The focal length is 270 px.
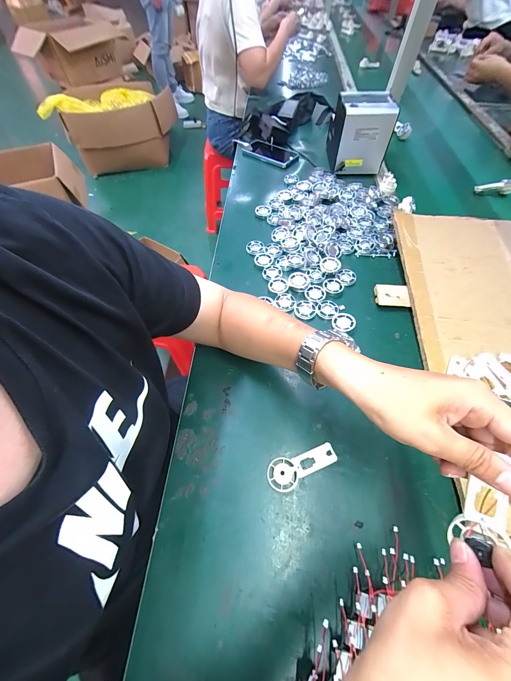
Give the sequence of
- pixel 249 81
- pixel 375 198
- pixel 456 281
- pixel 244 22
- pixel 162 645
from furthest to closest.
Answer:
pixel 249 81 > pixel 244 22 > pixel 375 198 > pixel 456 281 > pixel 162 645

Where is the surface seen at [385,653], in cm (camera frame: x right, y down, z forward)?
(7.4, 17.8, 15.1)

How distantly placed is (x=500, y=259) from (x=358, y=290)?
288 millimetres

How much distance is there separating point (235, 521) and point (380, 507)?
0.18m

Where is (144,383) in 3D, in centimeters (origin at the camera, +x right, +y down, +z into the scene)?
(-12.1, 4.7, 29.0)

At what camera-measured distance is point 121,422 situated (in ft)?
0.87

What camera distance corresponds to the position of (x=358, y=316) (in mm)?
478

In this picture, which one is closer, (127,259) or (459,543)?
(459,543)

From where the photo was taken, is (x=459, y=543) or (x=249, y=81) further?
(x=249, y=81)

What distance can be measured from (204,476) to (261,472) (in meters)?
0.08

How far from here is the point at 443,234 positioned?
0.56 meters

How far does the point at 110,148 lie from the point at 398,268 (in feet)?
7.81

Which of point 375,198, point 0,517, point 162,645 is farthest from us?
point 375,198

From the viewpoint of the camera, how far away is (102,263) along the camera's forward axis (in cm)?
23.9

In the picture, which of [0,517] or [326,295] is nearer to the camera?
[0,517]

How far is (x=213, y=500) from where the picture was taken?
13.37 inches

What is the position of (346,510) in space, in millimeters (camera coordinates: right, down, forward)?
(114, 212, 331)

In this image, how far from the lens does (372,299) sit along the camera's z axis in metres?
0.50

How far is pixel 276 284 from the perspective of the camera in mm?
520

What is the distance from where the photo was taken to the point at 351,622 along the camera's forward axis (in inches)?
10.56

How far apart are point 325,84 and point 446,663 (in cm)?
156.8

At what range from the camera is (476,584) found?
0.588 ft

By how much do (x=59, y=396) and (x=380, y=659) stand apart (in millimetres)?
259
